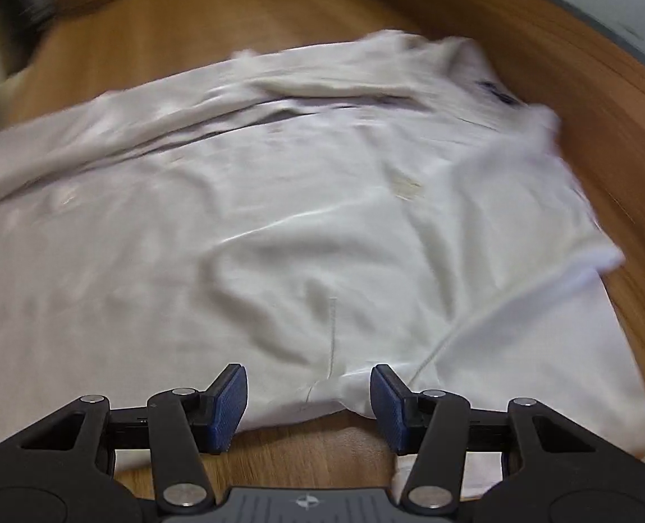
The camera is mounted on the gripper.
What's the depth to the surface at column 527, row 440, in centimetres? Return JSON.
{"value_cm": 7.0}
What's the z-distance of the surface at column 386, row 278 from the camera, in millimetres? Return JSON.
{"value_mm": 269}
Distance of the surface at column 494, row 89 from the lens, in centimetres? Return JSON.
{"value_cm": 41.2}
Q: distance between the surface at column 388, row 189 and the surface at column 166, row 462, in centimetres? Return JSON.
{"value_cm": 27.9}
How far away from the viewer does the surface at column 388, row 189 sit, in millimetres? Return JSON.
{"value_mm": 316}
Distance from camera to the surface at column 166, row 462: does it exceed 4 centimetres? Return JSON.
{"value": true}
